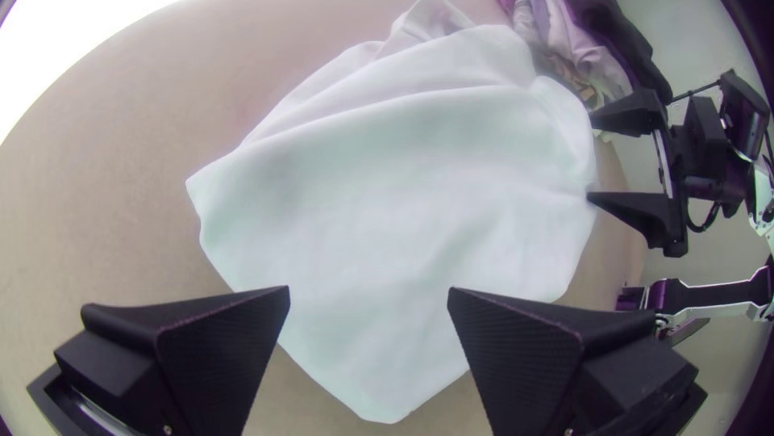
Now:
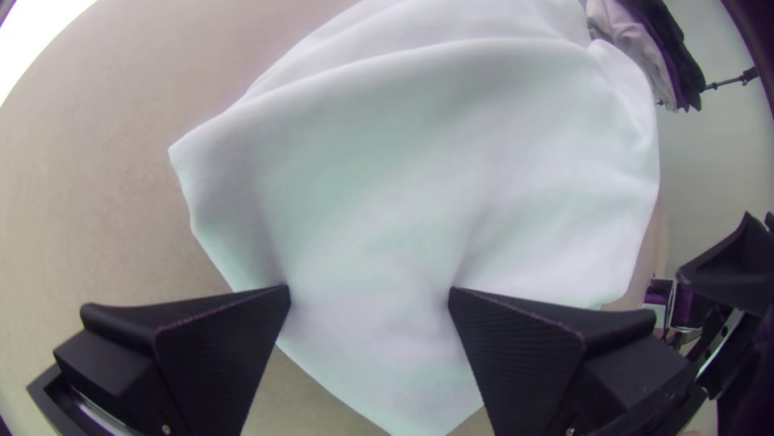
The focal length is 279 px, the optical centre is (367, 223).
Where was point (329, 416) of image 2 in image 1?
[306, 402]
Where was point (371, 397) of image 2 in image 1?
[339, 384]
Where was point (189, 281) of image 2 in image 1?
[195, 289]
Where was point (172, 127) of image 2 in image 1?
[181, 168]
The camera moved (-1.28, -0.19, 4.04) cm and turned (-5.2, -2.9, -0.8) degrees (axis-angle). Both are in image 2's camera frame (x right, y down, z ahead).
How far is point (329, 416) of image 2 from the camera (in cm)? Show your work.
Match in image 1: (306, 402)
Lens distortion: too large to triangulate
Depth by eye ≈ 12.4 cm
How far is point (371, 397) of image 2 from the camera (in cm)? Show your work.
Match in image 1: (339, 384)
Lens distortion: too large to triangulate
Depth by eye ≈ 12.1 cm
